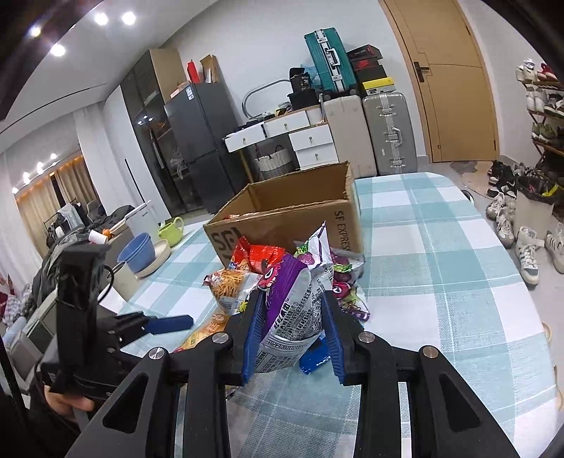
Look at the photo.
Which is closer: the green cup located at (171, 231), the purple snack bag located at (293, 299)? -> purple snack bag
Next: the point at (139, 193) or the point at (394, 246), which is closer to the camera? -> point at (394, 246)
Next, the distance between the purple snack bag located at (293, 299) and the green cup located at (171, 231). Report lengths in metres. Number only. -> 1.01
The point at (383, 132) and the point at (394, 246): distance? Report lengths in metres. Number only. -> 1.81
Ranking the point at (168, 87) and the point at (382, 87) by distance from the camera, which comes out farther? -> point at (168, 87)
